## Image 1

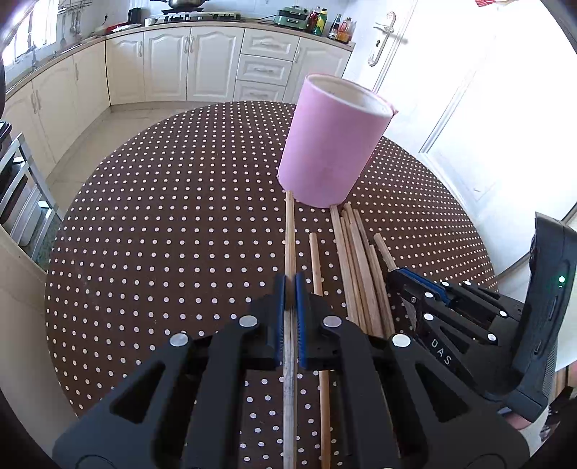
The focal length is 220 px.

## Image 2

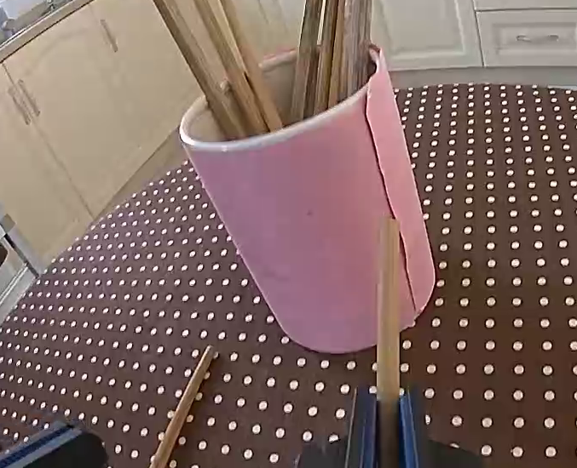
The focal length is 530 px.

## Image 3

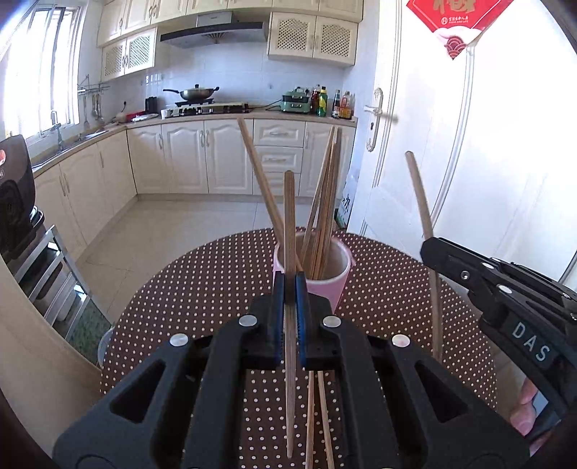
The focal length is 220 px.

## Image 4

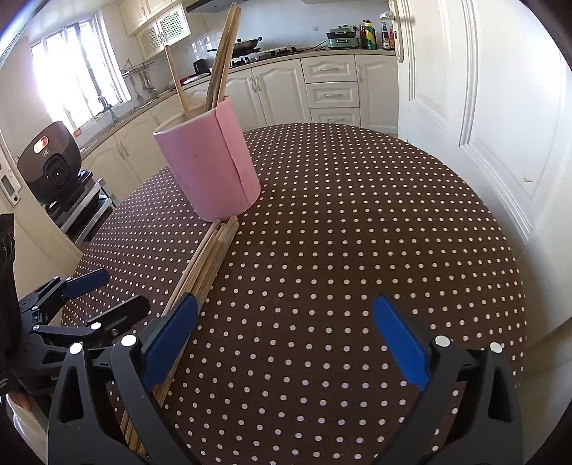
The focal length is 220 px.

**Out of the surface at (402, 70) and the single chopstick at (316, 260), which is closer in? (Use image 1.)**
single chopstick at (316, 260)

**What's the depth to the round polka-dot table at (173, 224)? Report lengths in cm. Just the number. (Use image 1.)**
15.4

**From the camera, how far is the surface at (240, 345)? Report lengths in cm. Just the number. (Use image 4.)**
13.2

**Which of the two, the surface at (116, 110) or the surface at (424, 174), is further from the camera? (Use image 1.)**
surface at (116, 110)

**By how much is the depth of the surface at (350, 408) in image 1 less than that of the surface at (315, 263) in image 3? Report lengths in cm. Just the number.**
20.6

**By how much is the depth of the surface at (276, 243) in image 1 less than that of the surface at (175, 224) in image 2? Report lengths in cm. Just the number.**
18.7

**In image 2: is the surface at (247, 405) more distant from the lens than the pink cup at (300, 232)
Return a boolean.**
true

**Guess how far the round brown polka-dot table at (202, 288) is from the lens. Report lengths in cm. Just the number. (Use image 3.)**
30.1

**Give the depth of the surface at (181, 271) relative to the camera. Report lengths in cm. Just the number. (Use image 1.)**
13.5

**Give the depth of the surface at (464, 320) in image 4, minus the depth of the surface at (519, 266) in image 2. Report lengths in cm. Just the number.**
-11.9

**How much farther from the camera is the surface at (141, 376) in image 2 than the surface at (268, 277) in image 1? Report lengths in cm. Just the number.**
10.9

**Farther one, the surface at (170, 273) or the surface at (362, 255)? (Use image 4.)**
surface at (170, 273)

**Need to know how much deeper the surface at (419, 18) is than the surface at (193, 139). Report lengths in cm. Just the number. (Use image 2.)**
148.7

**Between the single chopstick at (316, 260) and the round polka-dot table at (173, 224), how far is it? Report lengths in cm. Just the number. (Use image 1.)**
11.5

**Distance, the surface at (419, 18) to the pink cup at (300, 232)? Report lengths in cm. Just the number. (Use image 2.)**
171.6

